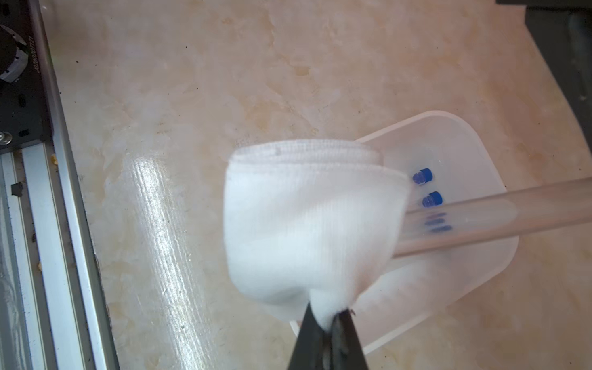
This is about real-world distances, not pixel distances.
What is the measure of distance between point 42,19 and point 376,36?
0.41 meters

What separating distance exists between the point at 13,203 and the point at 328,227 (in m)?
0.37

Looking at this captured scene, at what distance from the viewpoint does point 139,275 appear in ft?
1.00

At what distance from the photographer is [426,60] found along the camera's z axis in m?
0.35

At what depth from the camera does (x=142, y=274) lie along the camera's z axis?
30.5 centimetres

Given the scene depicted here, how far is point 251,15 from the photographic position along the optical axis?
0.35m

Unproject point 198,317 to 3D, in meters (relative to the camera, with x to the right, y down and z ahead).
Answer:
(-0.096, 0.124, 0.300)

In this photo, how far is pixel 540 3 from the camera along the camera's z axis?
0.07 meters

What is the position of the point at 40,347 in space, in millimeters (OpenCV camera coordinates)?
(-237, 140, 295)

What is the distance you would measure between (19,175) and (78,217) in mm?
76

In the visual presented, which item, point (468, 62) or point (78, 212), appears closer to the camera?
point (78, 212)

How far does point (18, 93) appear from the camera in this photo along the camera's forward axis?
32.0 centimetres

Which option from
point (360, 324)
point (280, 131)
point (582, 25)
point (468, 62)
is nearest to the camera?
point (582, 25)

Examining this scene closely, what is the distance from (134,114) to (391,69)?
32.3 centimetres

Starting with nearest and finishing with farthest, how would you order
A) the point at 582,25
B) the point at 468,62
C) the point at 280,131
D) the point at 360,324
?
the point at 582,25
the point at 360,324
the point at 280,131
the point at 468,62

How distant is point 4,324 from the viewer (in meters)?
0.30

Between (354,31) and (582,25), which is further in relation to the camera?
(354,31)

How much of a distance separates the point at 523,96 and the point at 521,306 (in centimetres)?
26.1

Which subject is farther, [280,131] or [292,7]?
[292,7]

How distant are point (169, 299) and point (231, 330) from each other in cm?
7.0

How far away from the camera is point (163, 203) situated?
0.32m

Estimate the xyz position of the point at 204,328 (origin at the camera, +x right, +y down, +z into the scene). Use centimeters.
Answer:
(-9.0, 13.4, 29.9)

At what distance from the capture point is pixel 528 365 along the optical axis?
299 millimetres
